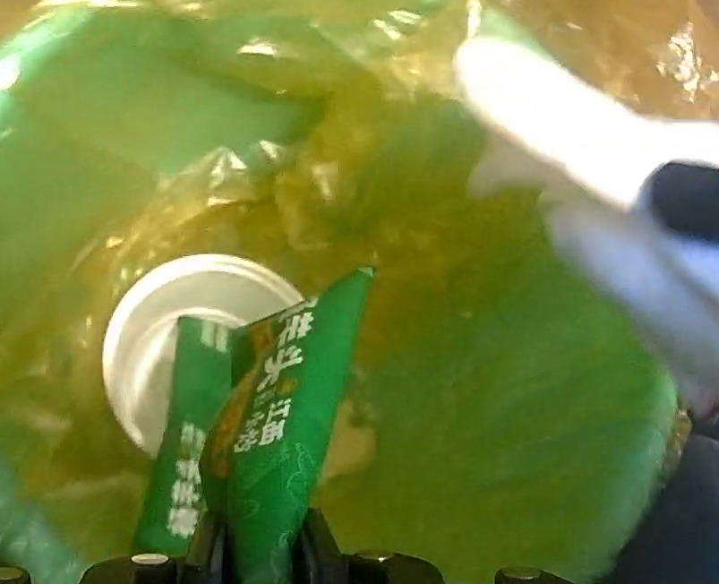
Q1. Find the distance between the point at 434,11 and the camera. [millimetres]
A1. The point at 434,11 sits 268 millimetres from the camera.

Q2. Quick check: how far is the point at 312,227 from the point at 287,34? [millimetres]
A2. As the crow flies, the point at 312,227 to the point at 287,34 is 119 millimetres.

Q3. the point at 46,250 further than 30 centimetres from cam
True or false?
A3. False

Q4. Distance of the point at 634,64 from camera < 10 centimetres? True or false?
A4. False

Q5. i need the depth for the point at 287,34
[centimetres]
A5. Relative to the camera, the point at 287,34 sits at a depth of 26.4 centimetres.

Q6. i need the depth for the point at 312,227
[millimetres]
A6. The point at 312,227 has a depth from the camera of 358 millimetres.

